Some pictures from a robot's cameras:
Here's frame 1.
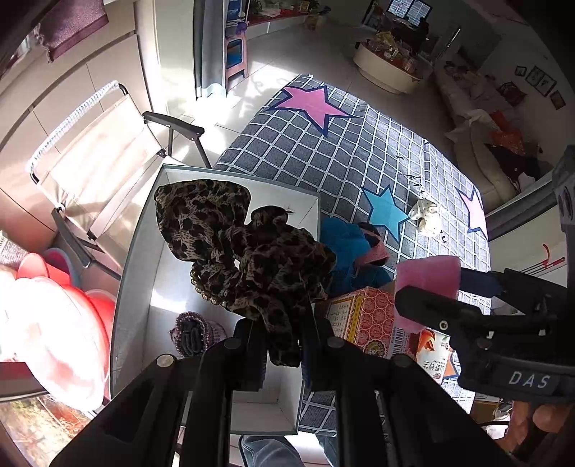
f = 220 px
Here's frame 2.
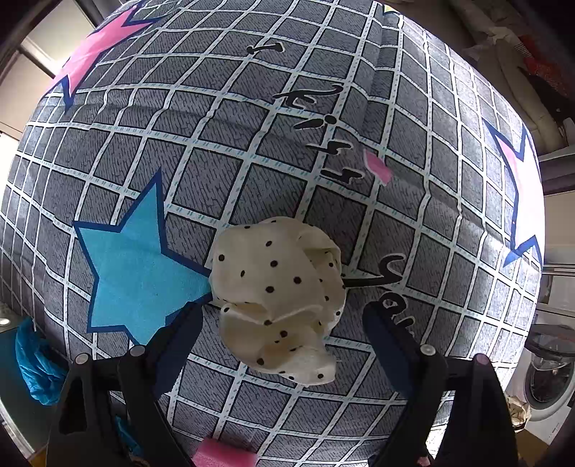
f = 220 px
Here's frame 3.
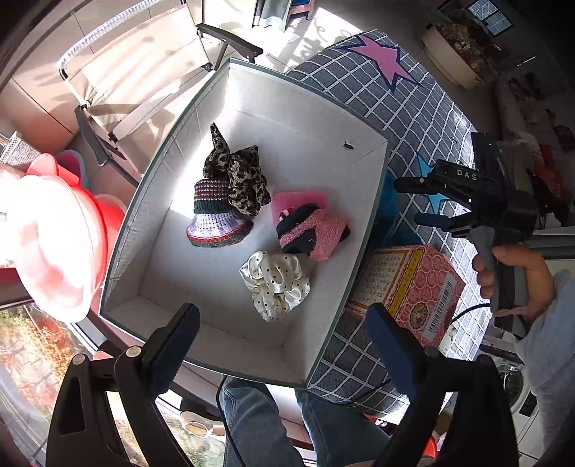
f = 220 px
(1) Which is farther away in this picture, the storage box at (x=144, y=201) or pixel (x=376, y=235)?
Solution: pixel (x=376, y=235)
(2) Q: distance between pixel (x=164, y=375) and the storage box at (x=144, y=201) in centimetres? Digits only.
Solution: 15.1
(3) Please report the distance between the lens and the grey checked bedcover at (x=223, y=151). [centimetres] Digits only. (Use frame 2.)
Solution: 12.0
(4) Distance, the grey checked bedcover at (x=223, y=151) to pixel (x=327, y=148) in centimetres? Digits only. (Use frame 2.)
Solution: 6.3
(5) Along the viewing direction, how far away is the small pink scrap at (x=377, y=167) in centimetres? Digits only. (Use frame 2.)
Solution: 12.4
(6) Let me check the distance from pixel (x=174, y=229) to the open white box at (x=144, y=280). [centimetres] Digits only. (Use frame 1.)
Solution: 19.3
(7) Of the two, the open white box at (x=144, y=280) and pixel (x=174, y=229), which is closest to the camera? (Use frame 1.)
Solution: pixel (x=174, y=229)
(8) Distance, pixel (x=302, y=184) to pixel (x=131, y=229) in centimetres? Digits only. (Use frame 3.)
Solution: 20.8
